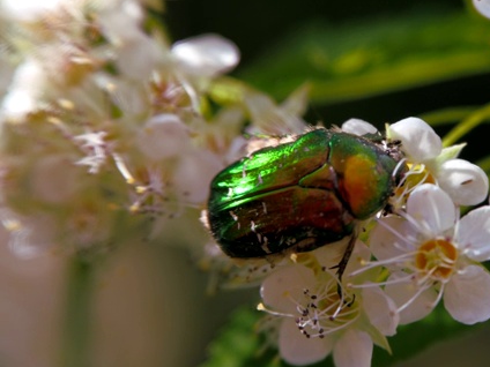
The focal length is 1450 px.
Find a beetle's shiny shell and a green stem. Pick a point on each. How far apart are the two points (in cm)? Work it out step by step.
Beetle's shiny shell: at (298, 194), depth ≈ 11.7 cm
Green stem: at (485, 115), depth ≈ 12.8 cm
Difference in the image plane ≈ 1.7 cm
Depth difference = 12.8 - 11.7 = 1.1 cm
Distance = √(difference in the image plane² + depth difference²) = √(1.7² + 1.1²) = 2.0 cm
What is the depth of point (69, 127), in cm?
13.2
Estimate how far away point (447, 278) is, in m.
0.116
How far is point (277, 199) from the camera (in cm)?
11.7
